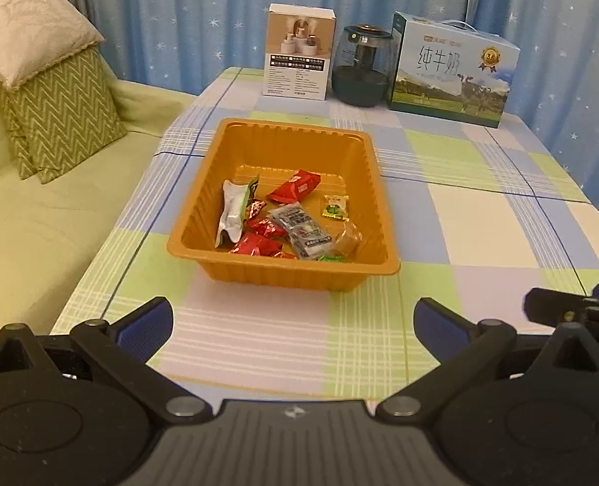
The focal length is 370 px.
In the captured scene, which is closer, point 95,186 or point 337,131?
point 337,131

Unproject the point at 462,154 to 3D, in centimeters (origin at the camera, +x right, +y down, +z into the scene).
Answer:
(30.9, -16.2, 63.5)

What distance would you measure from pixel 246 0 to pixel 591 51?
40.83 inches

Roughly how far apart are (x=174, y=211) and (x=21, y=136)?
36.05 inches

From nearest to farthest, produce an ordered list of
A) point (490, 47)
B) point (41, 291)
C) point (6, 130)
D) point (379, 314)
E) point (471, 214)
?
point (379, 314)
point (471, 214)
point (490, 47)
point (41, 291)
point (6, 130)

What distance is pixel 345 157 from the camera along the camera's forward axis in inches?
20.63

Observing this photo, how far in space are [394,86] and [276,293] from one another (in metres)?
0.548

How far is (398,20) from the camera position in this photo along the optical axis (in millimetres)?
662

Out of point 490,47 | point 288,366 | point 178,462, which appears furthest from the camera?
point 490,47

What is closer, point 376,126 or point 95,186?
point 376,126

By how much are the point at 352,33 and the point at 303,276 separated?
0.540 meters

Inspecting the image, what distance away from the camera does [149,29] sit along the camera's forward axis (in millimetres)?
1106

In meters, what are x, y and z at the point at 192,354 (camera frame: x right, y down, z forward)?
(-0.096, 0.103, 0.318)

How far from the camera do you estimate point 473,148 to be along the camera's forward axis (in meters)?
0.655

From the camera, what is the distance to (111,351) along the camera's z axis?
7.8cm

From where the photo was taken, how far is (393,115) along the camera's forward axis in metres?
0.721

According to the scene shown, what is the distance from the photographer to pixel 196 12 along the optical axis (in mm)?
1036

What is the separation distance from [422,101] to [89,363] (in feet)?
2.601

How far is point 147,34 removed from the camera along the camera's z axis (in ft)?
3.669

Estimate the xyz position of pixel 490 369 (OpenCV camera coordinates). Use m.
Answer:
(0.045, 0.030, 0.075)

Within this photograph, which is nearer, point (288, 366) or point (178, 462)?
point (178, 462)

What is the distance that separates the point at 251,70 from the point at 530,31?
0.762 meters

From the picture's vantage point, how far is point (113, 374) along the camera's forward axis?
69 mm
